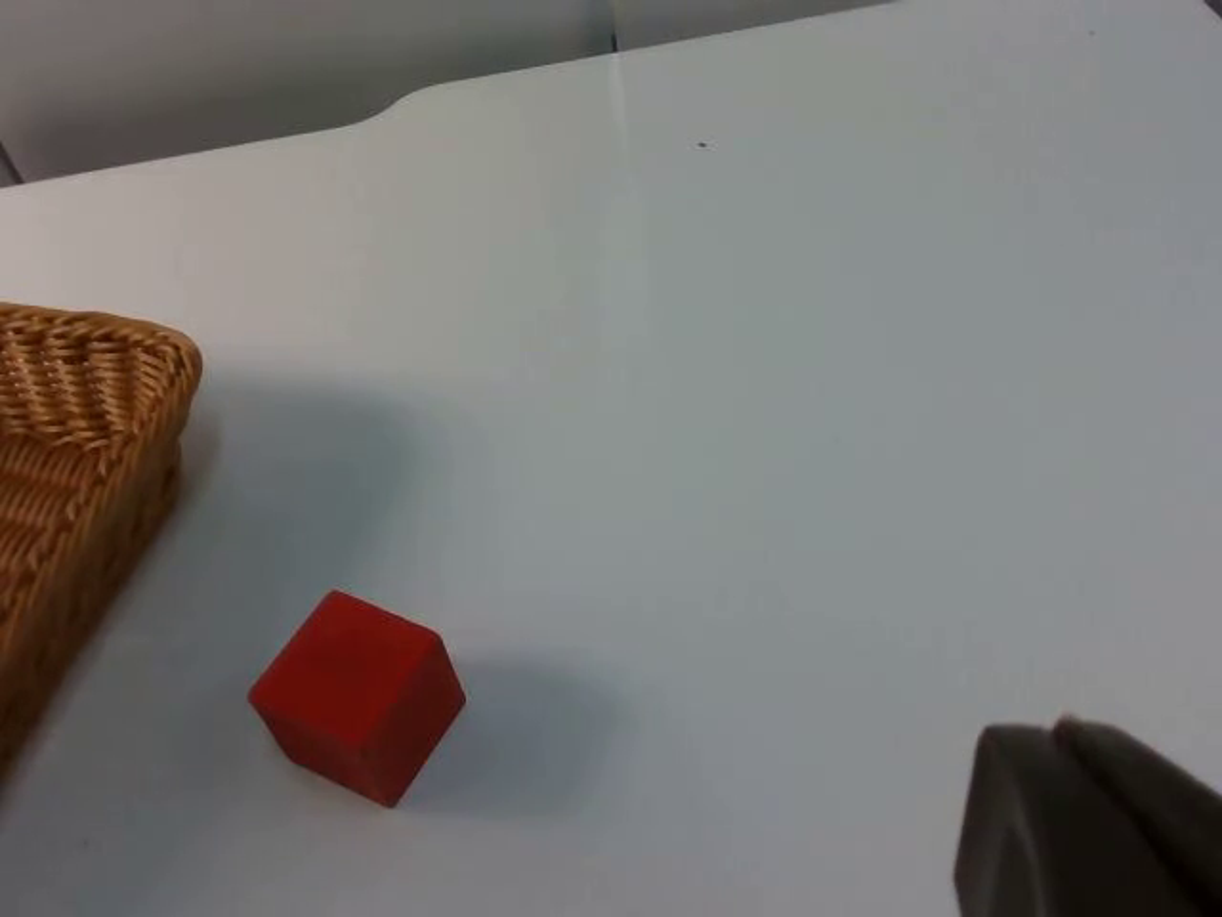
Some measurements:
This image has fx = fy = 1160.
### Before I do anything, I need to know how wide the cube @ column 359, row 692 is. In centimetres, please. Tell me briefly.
About 6.5 cm across.

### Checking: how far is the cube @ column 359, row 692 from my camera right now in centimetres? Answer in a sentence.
I'd estimate 39.4 cm.

